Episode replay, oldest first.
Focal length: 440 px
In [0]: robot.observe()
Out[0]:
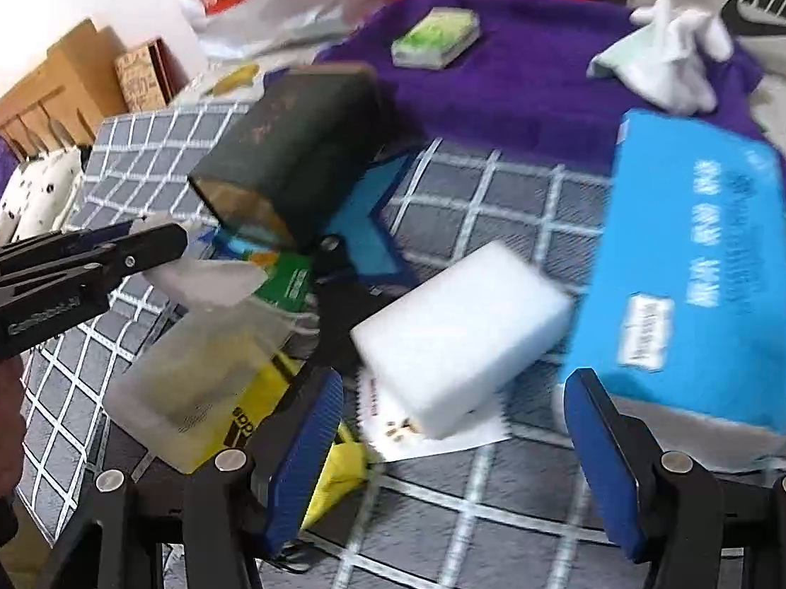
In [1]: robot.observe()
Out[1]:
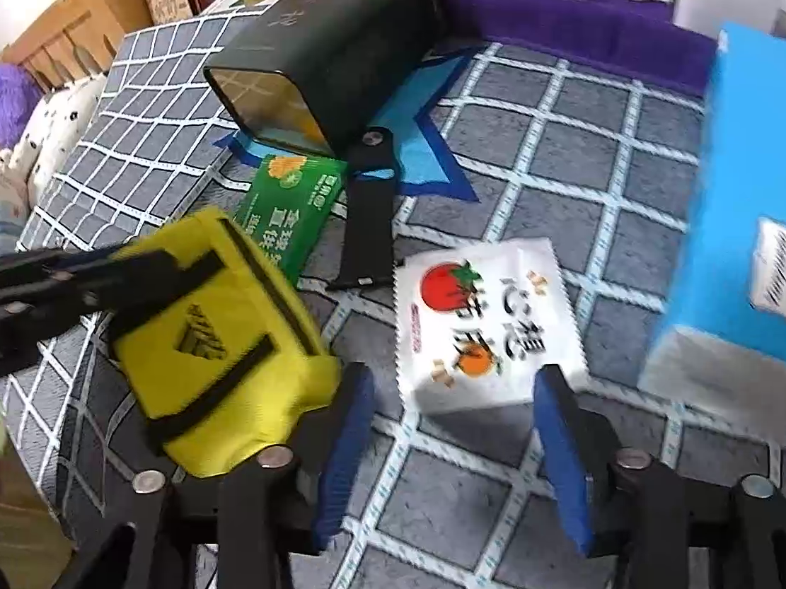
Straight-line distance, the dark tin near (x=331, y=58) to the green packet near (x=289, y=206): 72 millimeters.
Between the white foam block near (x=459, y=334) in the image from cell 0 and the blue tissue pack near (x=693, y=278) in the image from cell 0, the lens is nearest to the blue tissue pack.
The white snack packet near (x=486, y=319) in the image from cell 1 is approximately 63 millimeters in width.
